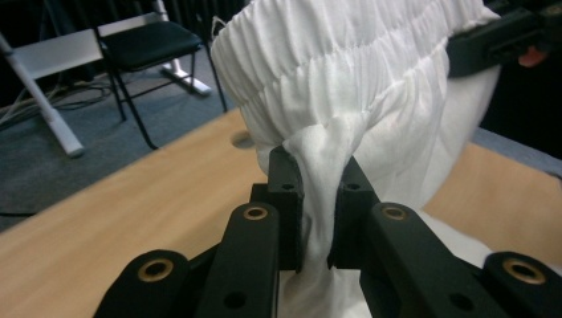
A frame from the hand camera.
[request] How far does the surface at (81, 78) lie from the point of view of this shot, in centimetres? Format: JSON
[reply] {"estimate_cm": 182.7}
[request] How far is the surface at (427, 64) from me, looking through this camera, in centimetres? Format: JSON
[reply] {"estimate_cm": 14.1}
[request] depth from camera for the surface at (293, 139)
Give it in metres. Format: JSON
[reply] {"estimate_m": 0.098}
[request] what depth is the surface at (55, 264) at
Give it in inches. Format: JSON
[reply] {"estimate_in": 13.0}
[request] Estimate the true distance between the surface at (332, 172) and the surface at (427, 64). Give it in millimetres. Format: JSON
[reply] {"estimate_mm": 93}
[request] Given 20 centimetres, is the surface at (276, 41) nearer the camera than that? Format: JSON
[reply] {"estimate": true}
